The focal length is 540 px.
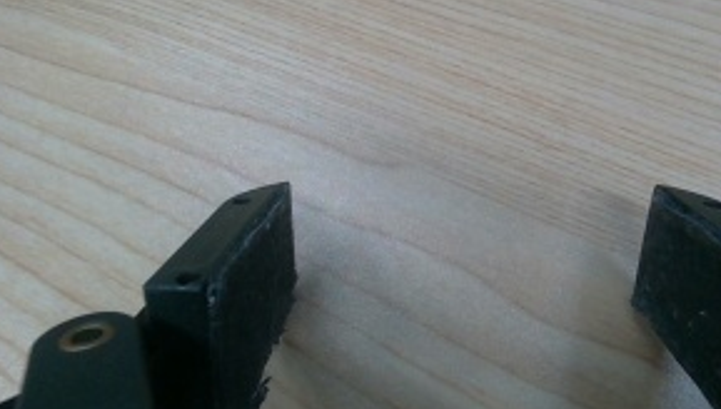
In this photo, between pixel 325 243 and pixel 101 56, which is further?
pixel 101 56

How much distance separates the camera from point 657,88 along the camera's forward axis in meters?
0.124

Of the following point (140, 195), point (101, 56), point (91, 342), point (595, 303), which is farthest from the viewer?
point (101, 56)

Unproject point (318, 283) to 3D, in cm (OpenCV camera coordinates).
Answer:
(-0.8, 1.6, 10.9)

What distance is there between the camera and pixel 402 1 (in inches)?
5.68

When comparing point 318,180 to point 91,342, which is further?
point 318,180

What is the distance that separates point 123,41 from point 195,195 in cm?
5.3

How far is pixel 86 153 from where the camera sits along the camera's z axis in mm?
129

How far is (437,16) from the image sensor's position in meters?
0.141

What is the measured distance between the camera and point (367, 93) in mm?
131

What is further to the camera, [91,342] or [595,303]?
[595,303]

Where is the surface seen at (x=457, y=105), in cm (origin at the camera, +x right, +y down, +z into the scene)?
(2.3, -2.3, 12.7)

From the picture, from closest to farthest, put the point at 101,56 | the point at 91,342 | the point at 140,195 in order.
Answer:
the point at 91,342 < the point at 140,195 < the point at 101,56

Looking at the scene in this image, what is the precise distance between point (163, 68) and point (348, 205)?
61mm

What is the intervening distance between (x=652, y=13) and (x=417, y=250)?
0.092 metres

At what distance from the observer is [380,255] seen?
0.111 m

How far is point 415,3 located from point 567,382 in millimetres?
101

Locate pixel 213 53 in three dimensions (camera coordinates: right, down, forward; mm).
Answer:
(-37, -38, 140)

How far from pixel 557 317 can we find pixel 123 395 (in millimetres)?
77

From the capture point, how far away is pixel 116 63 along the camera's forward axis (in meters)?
0.141

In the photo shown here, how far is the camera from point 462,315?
0.104m

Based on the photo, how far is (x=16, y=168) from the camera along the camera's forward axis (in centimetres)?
12.9

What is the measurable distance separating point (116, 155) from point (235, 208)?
0.057 meters
